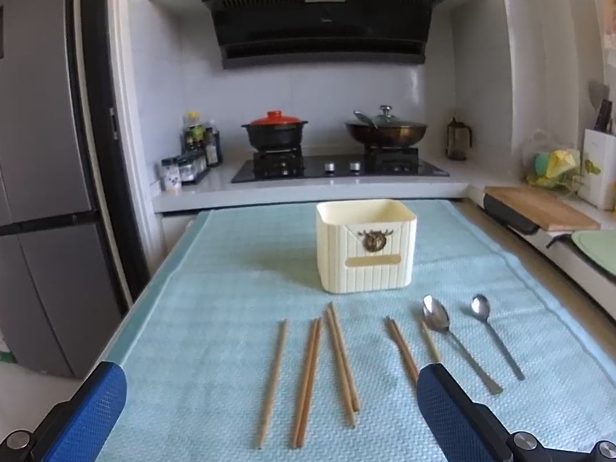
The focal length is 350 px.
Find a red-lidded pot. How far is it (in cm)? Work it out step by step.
Pixel: (277, 131)
Opposite edges: (247, 132), (303, 128)
Size in pixels = √((303 − 247)² + (132 − 128)²) = 56 px
Physical size ≈ 20.5 cm
Distance = focal length × physical size / size in pixels = 350 × 20.5 / 56 = 128.1 cm
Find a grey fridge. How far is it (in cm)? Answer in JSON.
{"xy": [20, 172], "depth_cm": 98.9}
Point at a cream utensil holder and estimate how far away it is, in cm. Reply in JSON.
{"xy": [367, 238], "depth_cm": 53.8}
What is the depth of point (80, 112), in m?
0.890
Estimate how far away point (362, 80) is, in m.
1.366
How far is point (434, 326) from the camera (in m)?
0.469
